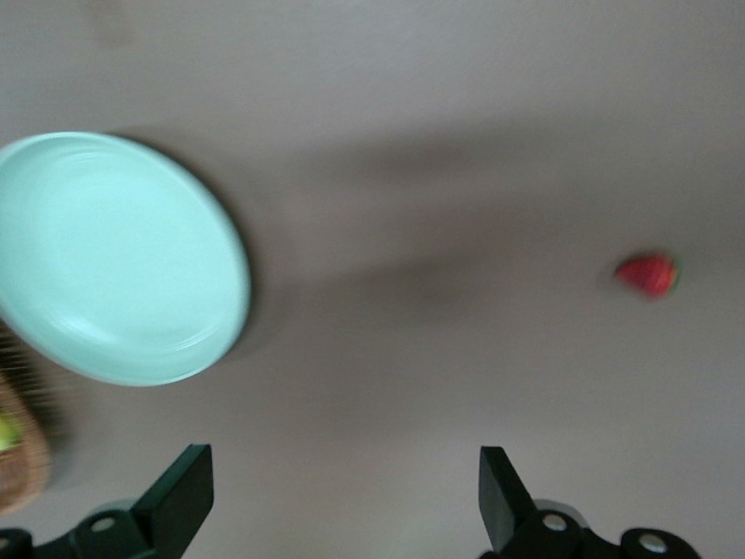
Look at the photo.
**Question:** Gripper's leading side when heading for the strawberry at (646, 275), camera view: left or right?
(A) right
(B) left
**Answer:** A

**Question:** To tow the basket at (18, 453) further from the centre of the photo, which side of it should the rope be tied to, right or left?
(A) left
(B) right
**Answer:** A

**Question:** If you were moving the strawberry at (646, 275) instead, would you move it right or left, as the camera sees it, to put it dead centre?
(A) right
(B) left
**Answer:** B

**Question:** If only the left half of the picture were kept, would the part of the basket at (18, 453) be cropped out?
(A) no
(B) yes
**Answer:** A

